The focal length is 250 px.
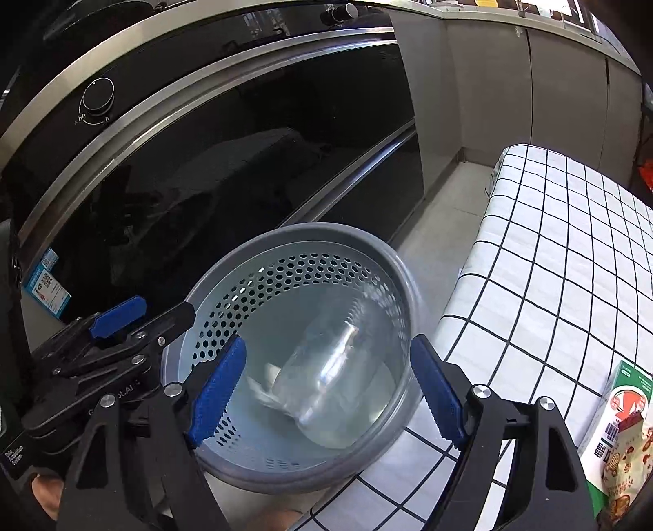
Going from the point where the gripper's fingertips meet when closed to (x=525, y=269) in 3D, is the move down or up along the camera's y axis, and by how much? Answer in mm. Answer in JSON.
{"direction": "up", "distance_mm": 46}

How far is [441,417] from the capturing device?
2.98 inches

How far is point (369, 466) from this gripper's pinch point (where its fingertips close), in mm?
93

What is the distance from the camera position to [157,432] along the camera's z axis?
49 millimetres

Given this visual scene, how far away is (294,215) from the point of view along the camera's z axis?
436 mm

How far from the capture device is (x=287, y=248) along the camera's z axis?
0.298 m

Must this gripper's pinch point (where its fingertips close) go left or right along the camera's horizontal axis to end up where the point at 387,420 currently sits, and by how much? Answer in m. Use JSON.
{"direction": "right", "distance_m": 0.035}

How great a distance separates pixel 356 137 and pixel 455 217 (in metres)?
0.549

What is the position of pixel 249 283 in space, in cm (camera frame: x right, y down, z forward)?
(-10.1, 0.5, 31.7)

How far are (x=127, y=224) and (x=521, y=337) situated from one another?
1.410 feet

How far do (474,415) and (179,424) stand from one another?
0.093 m

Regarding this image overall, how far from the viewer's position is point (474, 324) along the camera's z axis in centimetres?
17.1

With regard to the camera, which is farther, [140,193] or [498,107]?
[498,107]

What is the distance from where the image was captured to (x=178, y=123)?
0.230 meters

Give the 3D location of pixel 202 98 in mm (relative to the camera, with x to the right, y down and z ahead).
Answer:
(-163, -236, 234)

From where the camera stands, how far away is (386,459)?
13.2 centimetres

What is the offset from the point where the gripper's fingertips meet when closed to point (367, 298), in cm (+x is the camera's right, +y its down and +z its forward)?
(4.6, -1.3, 16.9)

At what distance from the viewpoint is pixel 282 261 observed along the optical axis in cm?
31.1

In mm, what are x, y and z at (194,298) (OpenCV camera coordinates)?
(-158, 23, 268)

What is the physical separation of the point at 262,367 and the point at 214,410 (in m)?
0.286

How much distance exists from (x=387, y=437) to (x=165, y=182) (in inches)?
13.90

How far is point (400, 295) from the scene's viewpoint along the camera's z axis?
19.2 centimetres

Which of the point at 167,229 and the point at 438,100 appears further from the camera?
the point at 438,100

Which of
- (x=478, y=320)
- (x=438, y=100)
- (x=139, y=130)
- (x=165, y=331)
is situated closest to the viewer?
(x=165, y=331)

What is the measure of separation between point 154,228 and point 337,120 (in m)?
0.374

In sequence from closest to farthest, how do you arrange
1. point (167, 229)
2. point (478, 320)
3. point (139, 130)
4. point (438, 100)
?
1. point (478, 320)
2. point (139, 130)
3. point (167, 229)
4. point (438, 100)

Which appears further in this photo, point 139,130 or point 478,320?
point 139,130
